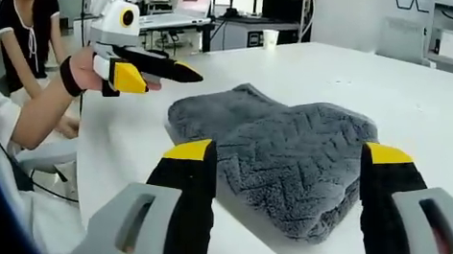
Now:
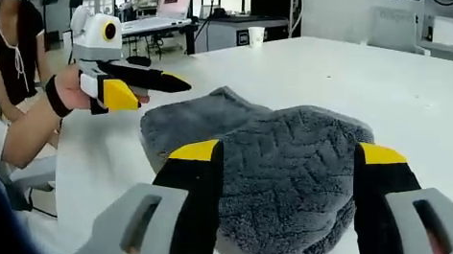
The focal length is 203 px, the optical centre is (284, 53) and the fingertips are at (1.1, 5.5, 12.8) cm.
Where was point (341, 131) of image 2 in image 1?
[351, 124]
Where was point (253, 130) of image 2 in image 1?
[278, 120]
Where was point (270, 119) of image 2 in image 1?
[292, 112]
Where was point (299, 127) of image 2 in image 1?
[317, 119]
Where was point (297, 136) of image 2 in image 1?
[314, 127]
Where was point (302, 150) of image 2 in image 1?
[319, 137]
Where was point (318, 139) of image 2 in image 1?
[332, 130]
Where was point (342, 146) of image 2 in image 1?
[352, 136]
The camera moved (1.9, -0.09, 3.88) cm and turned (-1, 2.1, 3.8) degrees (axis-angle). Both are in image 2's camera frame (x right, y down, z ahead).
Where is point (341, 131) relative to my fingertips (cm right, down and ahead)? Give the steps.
Same point in image 1: (351, 124)
Lens distortion: small
Corrected for the turn = (351, 124) rotated by (1, -2.1, -3.8) degrees = (347, 115)
Parallax in y = 115 − 131 = -16 px
Pixels from centre = 115 − 53 = 62 px
Depth = (focal length × move down − pixels from centre × move ahead) ÷ parallax = (203 × (-0.09) − 62 × 3.88) ÷ (-16) = (-18.27 − 240.56) ÷ (-16) = -258.83 ÷ (-16) = 16.2 cm
Right of the camera ≈ 4.9 cm
Down from the camera ≈ 6.8 cm
Offset = (right, down, depth) − fingertips = (4.9, 6.8, 16.2) − (1.1, 5.5, 12.8) = (3.8, 1.3, 3.4) cm
Between the fingers? no
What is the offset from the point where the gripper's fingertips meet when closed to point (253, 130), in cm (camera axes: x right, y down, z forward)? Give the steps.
Same point in image 1: (278, 120)
Lens distortion: too large to triangulate
Estimated depth ≈ 17.5 cm
Right of the camera ≈ -2.8 cm
Down from the camera ≈ 7.1 cm
Offset = (right, down, depth) − fingertips = (-2.8, 7.1, 17.5) − (1.1, 5.5, 12.8) = (-3.9, 1.6, 4.7) cm
Between the fingers? no
